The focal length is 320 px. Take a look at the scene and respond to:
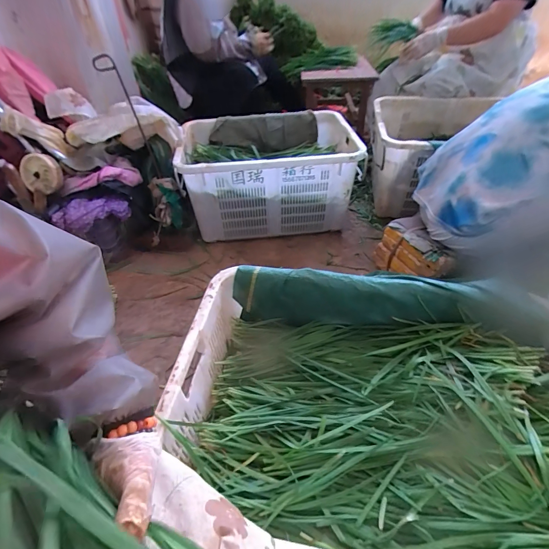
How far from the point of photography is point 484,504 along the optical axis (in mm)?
452

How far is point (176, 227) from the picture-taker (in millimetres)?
1258

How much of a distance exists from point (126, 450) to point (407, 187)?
1271 mm

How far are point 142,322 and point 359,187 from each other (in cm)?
112.4

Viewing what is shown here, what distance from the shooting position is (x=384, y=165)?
1.209 metres

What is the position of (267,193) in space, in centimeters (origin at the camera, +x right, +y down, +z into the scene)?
(-2.4, -28.8, 115.7)

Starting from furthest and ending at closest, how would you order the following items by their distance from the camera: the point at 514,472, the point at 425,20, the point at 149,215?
1. the point at 425,20
2. the point at 149,215
3. the point at 514,472

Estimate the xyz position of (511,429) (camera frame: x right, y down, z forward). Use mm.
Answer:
(361, 237, 494)

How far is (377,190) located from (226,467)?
1172 millimetres

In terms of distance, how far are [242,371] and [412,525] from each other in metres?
0.364

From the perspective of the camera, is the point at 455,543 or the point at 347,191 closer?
the point at 455,543

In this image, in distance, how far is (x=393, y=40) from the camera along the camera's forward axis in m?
1.541

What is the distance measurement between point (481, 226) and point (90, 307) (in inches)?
36.10

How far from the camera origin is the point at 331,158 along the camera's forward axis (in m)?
1.079

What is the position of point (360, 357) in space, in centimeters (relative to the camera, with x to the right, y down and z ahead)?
(17.2, 16.5, 64.8)

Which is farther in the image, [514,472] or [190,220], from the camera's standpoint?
[190,220]

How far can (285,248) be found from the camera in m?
1.280

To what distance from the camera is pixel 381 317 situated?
27.46 inches

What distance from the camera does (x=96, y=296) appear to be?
31.5 centimetres

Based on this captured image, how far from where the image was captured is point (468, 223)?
851 mm

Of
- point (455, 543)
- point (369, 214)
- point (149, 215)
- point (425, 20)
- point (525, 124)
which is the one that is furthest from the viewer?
point (425, 20)

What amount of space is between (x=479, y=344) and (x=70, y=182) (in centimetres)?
120.8

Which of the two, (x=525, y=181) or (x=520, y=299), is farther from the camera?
(x=525, y=181)
